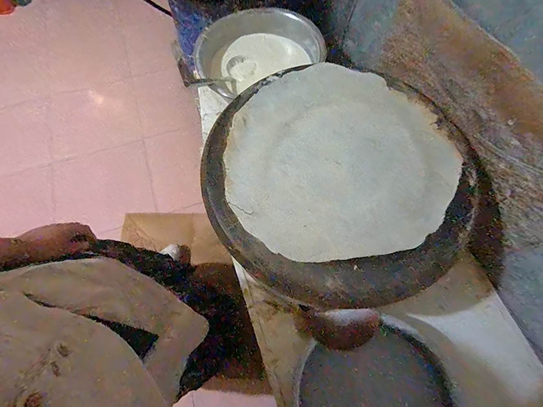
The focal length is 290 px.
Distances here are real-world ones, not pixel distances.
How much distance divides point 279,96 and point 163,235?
936 millimetres

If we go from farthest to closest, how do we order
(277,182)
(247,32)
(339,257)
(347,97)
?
(247,32), (347,97), (277,182), (339,257)

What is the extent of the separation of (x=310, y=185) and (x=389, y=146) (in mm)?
182

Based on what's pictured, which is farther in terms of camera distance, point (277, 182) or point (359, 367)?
point (359, 367)

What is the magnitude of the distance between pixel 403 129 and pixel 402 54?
0.334 m

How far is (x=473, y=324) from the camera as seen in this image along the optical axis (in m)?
0.691

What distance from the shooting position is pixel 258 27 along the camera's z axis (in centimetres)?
96.4

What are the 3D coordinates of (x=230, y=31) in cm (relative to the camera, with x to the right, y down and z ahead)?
(-13.4, -56.1, 95.6)

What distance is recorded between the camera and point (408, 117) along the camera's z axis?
0.604m

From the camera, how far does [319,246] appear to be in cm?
49.5

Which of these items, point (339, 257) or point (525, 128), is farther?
point (525, 128)

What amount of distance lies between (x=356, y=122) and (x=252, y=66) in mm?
512

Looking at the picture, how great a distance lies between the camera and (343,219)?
1.714 feet

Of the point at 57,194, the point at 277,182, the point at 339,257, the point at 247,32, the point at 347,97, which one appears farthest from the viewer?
the point at 57,194

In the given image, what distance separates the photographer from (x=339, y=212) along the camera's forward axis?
1.748 feet

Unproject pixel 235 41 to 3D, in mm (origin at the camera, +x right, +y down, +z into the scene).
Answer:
(-119, -534, 965)

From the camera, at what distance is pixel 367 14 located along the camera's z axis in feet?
2.844

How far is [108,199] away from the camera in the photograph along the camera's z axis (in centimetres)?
145.3

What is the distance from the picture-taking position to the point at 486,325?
67.0cm

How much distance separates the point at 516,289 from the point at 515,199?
224mm

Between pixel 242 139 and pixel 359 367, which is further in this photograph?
pixel 359 367

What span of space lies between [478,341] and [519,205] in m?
0.325

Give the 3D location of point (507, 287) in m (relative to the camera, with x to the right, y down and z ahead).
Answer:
(0.561, 0.201, 0.689)
